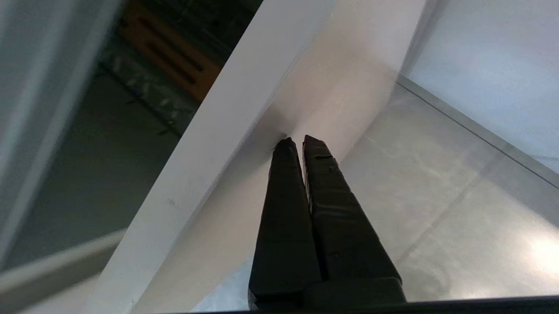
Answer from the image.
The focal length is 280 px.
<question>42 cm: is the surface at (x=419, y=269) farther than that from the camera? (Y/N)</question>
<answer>Y</answer>
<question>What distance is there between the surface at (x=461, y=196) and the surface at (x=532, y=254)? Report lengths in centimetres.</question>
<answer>Roughly 20.4 cm in a straight line.</answer>
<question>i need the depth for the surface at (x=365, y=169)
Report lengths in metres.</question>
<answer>Around 0.780 m.</answer>
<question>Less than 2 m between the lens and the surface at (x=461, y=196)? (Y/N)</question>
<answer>Y</answer>
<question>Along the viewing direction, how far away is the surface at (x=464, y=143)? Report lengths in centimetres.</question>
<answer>Somewhere near 70.0 cm.</answer>
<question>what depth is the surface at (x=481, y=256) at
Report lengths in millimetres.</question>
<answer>Roughly 716 mm from the viewpoint.</answer>
